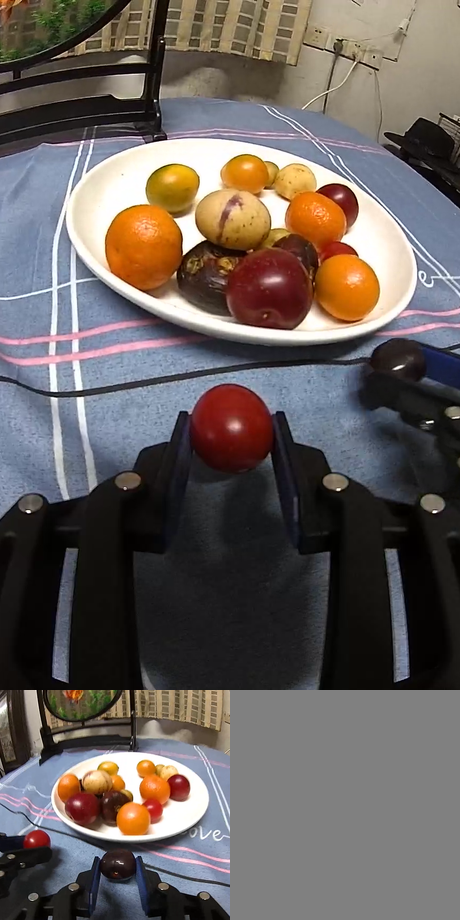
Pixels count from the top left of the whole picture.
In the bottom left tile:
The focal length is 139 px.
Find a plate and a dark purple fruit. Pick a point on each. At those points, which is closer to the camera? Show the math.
Plate: at (195, 805), depth ~ 18.4 cm
Dark purple fruit: at (118, 863), depth ~ 10.9 cm
Compare the depths: 10.9 < 18.4
Answer: dark purple fruit
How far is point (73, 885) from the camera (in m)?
0.078
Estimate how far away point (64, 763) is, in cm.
37.0
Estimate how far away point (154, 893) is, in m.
0.074
